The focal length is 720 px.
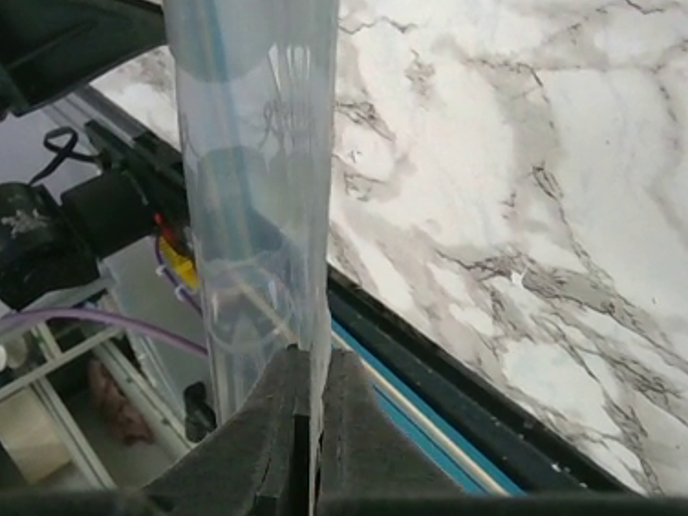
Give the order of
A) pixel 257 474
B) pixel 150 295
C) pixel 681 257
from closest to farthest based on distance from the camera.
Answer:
pixel 257 474 → pixel 681 257 → pixel 150 295

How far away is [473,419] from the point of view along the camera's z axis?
36.6 cm

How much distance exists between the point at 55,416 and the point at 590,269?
9.231 feet

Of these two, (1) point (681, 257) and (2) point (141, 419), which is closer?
(1) point (681, 257)

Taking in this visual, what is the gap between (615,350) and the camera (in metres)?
0.252

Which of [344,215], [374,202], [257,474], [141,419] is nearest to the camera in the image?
[257,474]

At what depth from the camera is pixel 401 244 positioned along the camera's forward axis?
0.331 m

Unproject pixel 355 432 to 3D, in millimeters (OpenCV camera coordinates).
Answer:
(2, 23, 95)

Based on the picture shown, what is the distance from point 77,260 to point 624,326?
1.409 ft

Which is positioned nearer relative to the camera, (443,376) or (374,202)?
(374,202)

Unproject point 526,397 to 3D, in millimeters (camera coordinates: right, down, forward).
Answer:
(79, 61, 311)

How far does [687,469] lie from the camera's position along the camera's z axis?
0.252 m

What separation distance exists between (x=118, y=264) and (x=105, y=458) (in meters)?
2.291

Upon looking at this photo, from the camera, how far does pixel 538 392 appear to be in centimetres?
30.1

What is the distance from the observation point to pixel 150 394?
282.5 cm

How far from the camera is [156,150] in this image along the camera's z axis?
56.5 centimetres

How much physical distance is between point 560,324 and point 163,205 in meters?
0.385

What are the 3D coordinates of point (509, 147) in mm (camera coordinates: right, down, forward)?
(56, -37, 243)

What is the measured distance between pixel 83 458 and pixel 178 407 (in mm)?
1875

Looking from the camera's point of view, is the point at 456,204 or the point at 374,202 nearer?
the point at 456,204

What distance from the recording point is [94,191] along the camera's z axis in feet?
1.875

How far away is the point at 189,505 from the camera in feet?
0.231

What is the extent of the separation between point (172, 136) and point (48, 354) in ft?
8.077
